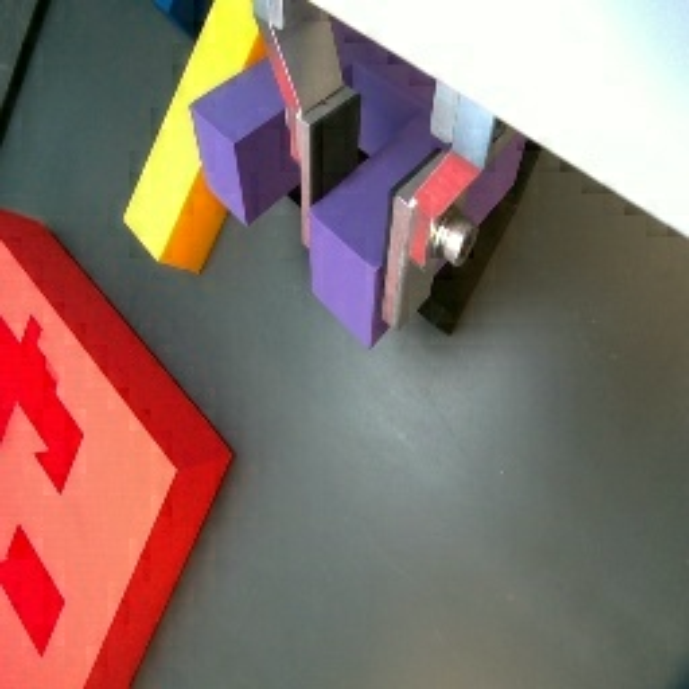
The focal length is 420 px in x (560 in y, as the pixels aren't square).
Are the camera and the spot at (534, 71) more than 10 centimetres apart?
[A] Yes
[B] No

[B]

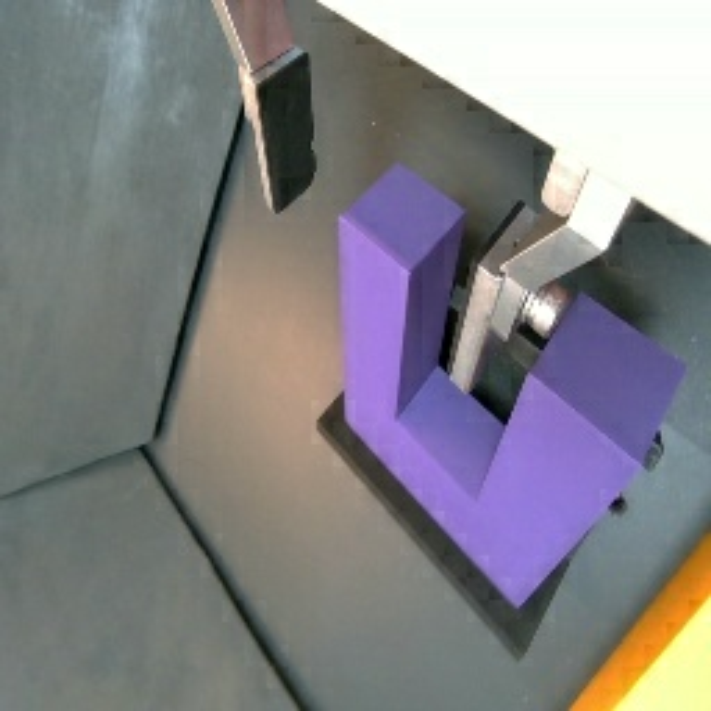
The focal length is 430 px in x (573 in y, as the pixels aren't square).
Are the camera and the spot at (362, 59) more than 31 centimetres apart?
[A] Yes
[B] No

[B]

